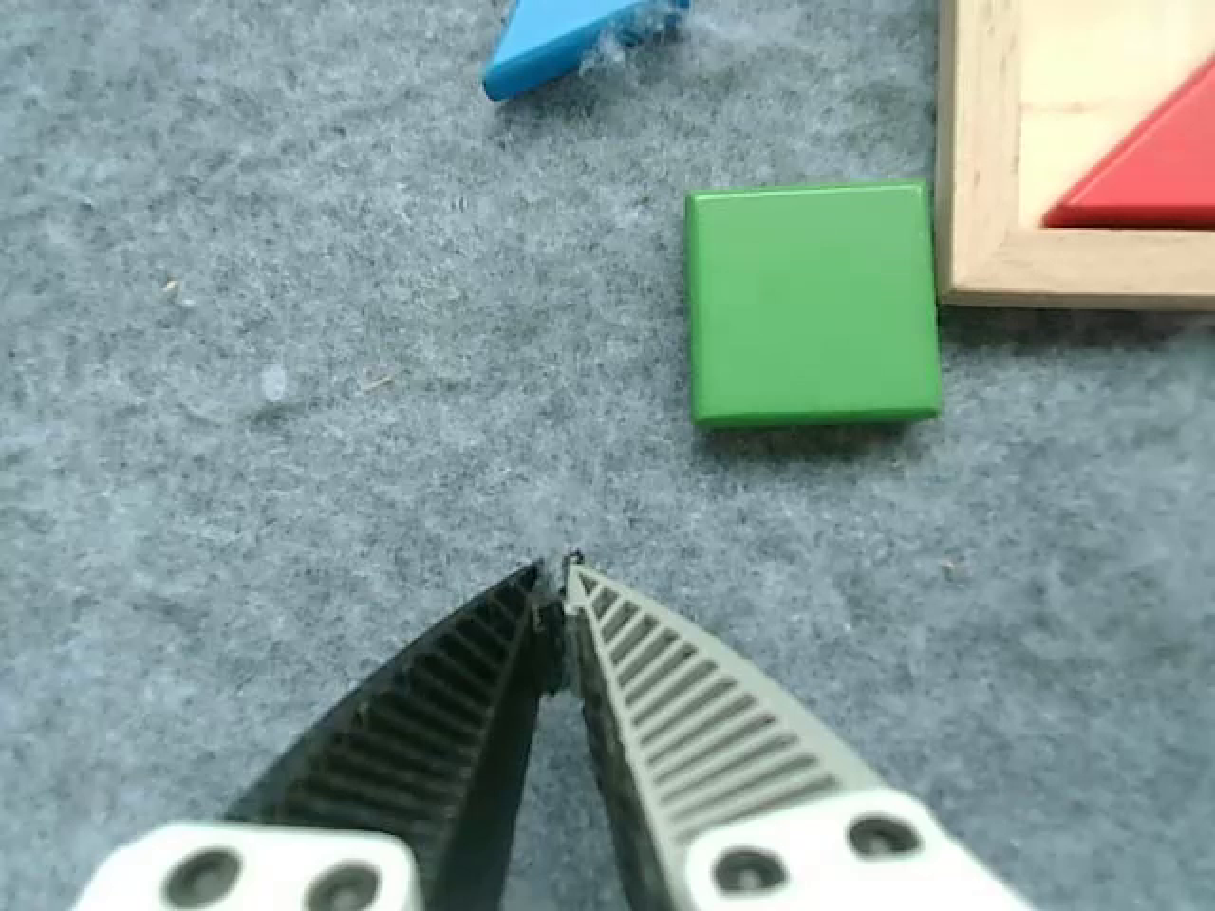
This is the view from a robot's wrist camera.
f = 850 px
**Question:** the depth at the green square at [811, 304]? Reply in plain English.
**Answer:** From the viewpoint of this photo, the green square at [811, 304] is 12.4 centimeters away.

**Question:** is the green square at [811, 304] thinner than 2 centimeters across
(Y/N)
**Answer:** N.

